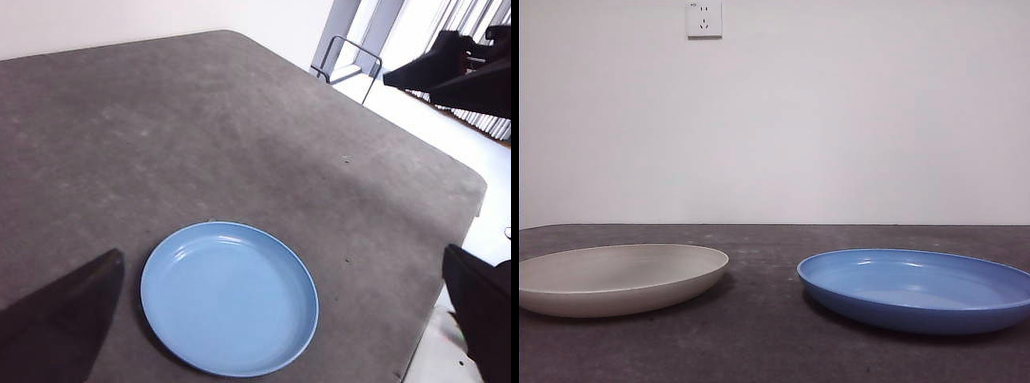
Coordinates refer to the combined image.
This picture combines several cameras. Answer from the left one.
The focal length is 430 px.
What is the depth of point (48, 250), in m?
0.476
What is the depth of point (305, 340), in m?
0.463
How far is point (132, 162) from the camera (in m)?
0.638
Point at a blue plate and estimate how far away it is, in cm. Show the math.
Location: (229, 296)
Opposite edges: (142, 274), (316, 325)
Size in pixels = √((316 - 142)² + (325 - 274)²) = 181 px
Actual size ≈ 19.7 cm
Distance = focal length × actual size / size in pixels = 430 × 19.7 / 181 = 46.8 cm
